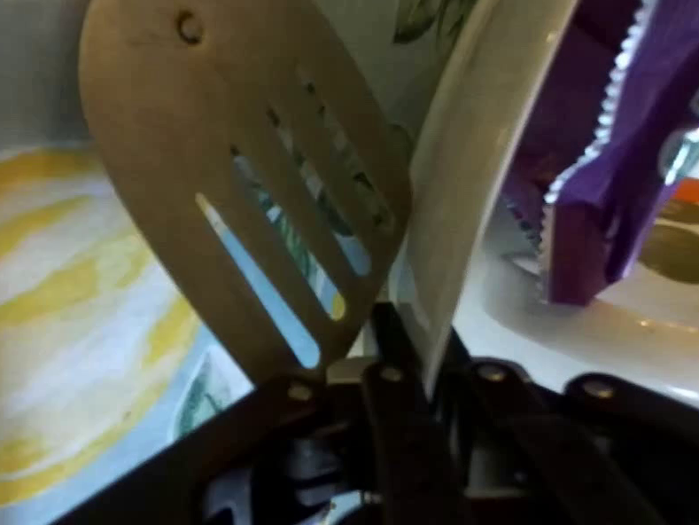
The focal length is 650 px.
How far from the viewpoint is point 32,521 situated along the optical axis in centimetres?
13.2

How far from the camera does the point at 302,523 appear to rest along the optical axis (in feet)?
0.39

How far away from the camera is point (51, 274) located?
0.12 metres

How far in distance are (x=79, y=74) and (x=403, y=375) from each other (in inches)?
3.19

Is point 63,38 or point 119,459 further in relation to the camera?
point 119,459

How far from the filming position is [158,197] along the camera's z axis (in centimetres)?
12.5

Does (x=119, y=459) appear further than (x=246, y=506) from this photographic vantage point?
Yes

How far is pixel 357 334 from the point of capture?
0.16 m

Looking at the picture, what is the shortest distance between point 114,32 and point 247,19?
2.9cm

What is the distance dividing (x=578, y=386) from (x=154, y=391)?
0.09 meters

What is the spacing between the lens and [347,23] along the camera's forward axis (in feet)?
0.55

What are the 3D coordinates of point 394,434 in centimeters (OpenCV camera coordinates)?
(0.7, 2.7, 10.1)

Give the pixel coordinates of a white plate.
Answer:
[473, 129]

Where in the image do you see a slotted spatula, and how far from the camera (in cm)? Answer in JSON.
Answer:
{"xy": [172, 112], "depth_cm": 12.2}

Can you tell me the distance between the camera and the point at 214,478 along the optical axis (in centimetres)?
9.5

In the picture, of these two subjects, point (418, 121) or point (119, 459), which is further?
point (418, 121)

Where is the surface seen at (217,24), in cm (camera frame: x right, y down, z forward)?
(-2.6, -4.6, 12.4)

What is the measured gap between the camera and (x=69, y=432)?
0.438ft

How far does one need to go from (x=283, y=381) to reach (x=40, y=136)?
62mm
